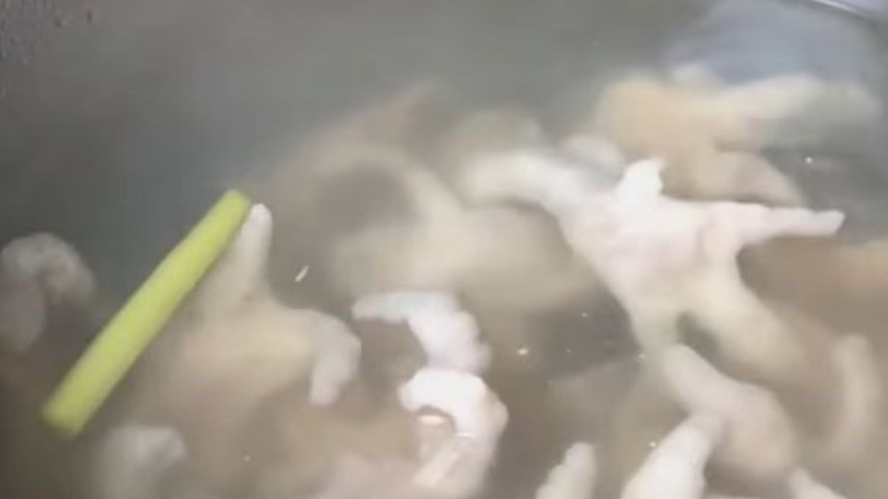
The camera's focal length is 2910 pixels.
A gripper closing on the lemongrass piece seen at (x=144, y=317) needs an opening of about 1 centimeter.
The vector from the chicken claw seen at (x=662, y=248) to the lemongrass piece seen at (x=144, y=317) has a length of 11 centimeters.
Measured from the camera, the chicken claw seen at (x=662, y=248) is 64 centimeters away.
